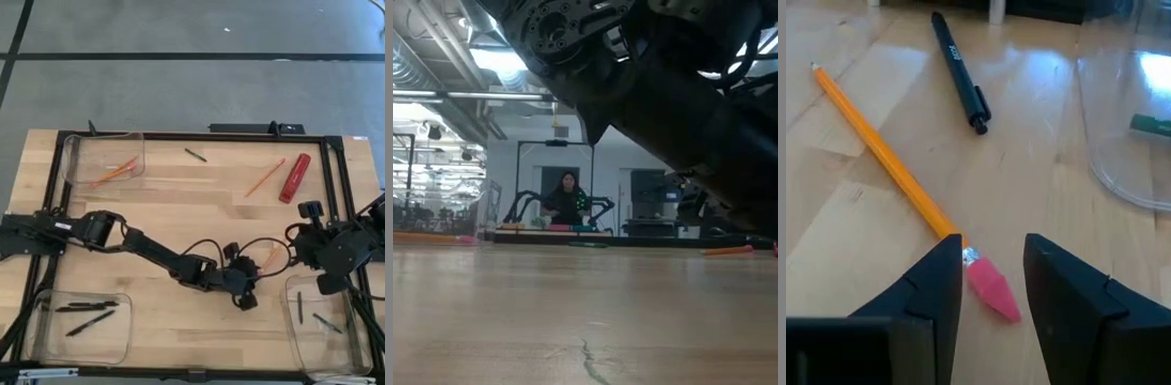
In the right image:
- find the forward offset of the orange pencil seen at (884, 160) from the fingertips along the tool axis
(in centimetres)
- Looks like 6.7cm.
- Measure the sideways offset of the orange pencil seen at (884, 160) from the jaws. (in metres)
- Close to 0.048m to the left.
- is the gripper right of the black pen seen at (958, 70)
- yes
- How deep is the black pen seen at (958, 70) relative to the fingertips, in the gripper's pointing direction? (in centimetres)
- Approx. 13.0cm.
